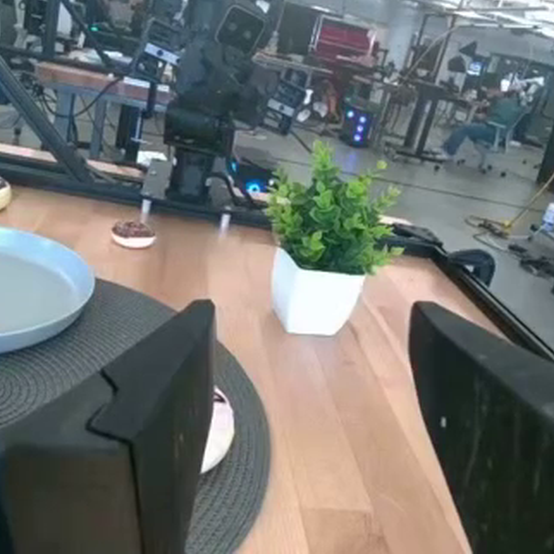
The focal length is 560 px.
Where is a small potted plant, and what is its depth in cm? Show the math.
Position in the image: (331, 229)
Edges: (280, 239), (387, 236)
Apparent size = sqrt((387 - 280)**2 + (239 - 236)**2) = 107 px
Physical size ~ 9.2 cm
Depth = focal length * physical size / apparent size = 560 * 9.2 / 107 = 48.1 cm
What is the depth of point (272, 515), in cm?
31.0
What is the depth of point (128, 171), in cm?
81.6
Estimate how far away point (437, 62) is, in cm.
391.1
